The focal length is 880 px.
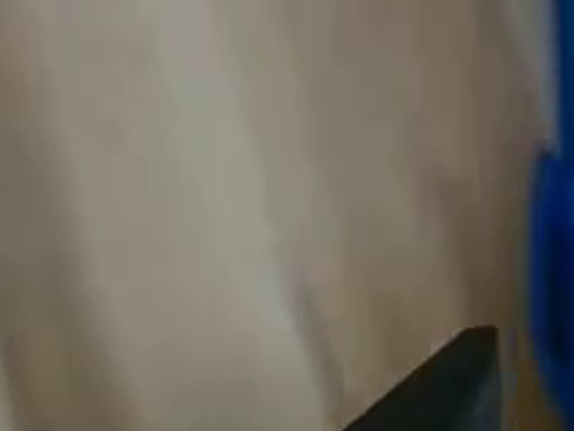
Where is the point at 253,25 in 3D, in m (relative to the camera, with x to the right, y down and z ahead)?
(-0.004, -0.029, 0.141)

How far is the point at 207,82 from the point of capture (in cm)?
14.1

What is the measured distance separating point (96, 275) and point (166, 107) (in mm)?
27

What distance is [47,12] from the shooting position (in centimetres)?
14.7

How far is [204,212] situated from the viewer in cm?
13.9

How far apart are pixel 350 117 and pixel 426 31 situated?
0.018 m

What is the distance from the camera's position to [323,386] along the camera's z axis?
0.132m

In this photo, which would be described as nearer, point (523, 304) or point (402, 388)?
point (402, 388)

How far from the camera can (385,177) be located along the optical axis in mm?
134

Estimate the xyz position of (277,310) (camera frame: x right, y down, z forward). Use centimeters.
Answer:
(-0.1, 1.4, 13.5)

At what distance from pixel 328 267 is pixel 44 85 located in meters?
0.051

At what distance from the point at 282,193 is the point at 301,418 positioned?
33mm

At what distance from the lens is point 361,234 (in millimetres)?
134

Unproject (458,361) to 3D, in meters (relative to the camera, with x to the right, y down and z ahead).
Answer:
(0.018, 0.015, 0.090)

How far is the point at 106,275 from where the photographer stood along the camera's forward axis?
0.141m

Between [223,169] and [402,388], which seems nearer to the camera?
[402,388]

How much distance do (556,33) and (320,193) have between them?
43mm

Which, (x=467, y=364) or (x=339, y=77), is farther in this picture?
(x=339, y=77)

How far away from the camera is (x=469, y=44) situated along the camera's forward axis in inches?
5.29

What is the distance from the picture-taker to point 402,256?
5.22 inches
